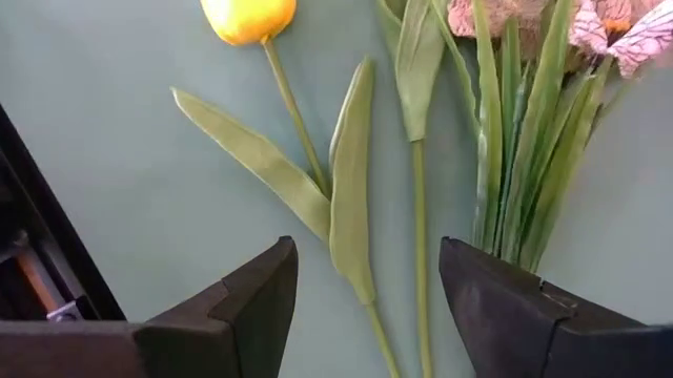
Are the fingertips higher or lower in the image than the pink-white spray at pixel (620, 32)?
In the image, the fingertips appear lower than the pink-white spray at pixel (620, 32).
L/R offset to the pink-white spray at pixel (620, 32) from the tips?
The arm's lateral step to align the jaws with the pink-white spray at pixel (620, 32) is 8.7cm right.
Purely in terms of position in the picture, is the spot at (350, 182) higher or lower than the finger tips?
The spot at (350, 182) is higher in the picture.
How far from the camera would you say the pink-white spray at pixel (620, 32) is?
Seen from the camera, the pink-white spray at pixel (620, 32) lies at a depth of 11.7cm.
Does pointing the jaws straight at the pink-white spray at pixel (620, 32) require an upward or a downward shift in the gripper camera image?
Judging by the wrist camera, the tool tip reaches alignment with the pink-white spray at pixel (620, 32) by moving up.
